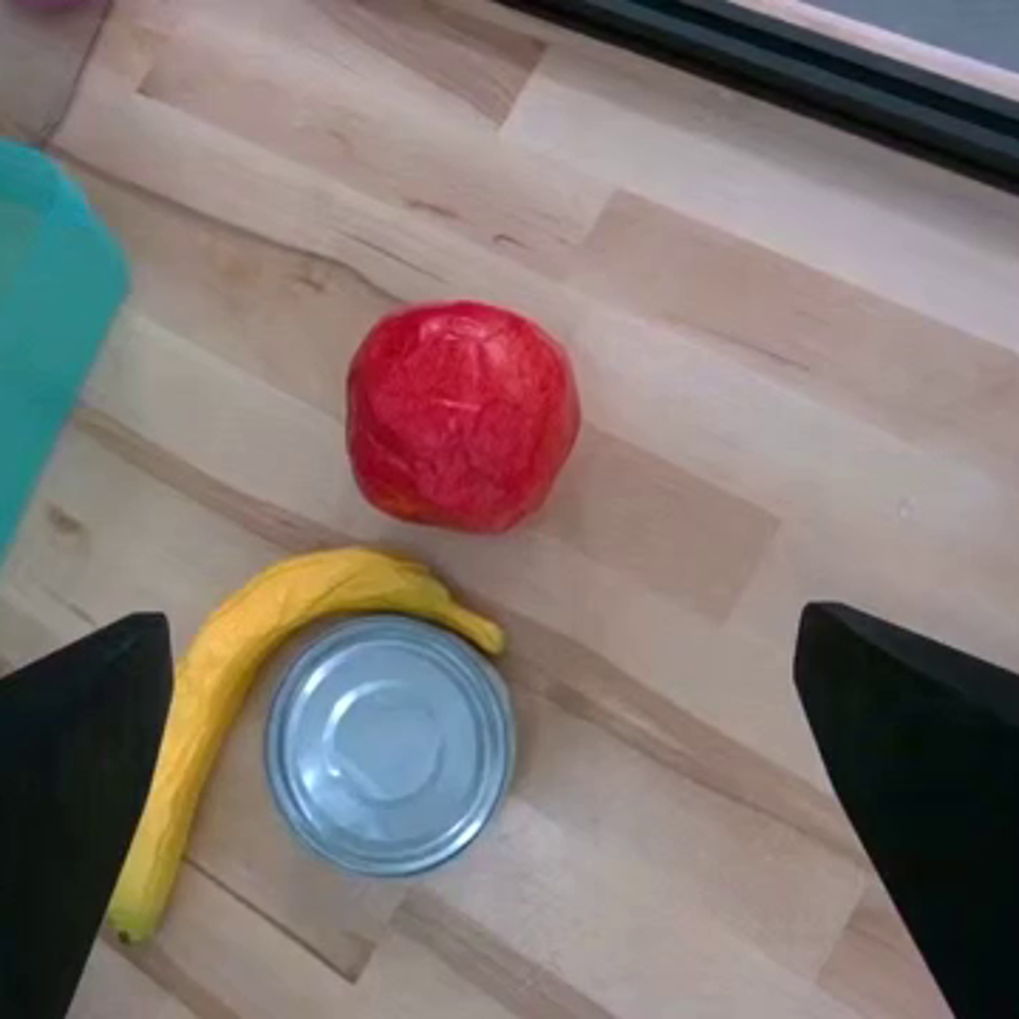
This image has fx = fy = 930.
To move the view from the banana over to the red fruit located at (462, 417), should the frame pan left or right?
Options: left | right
right
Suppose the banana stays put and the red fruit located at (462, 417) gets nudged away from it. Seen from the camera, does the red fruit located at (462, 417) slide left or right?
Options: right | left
right
